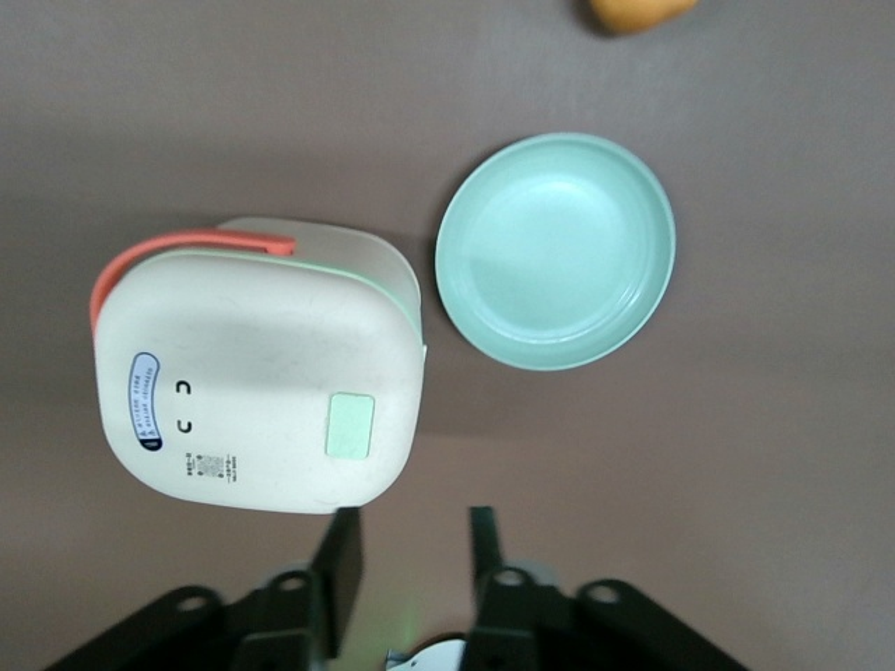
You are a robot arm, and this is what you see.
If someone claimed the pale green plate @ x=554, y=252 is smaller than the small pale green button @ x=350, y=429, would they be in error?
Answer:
Yes.
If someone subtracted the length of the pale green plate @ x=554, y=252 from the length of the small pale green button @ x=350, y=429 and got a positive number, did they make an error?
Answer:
Yes.
